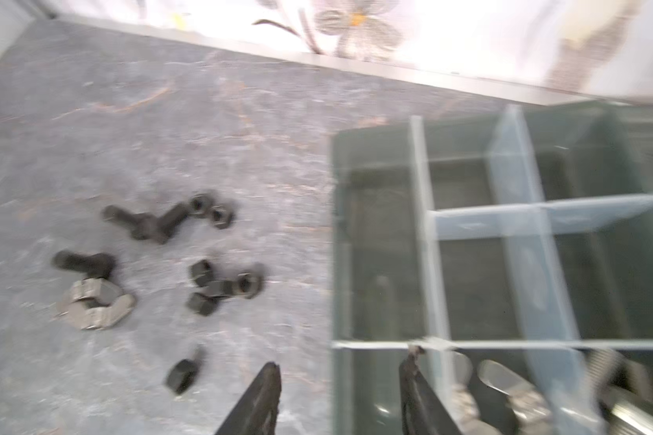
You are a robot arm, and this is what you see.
sideways alignment to the black nut at pixel 181,377 (cm; positive means left) ... 11.5
sideways move to the black bolt at pixel 96,266 (cm; positive means left) ... 22.2
camera depth of the black nut at pixel 181,377 (cm) ... 20.0
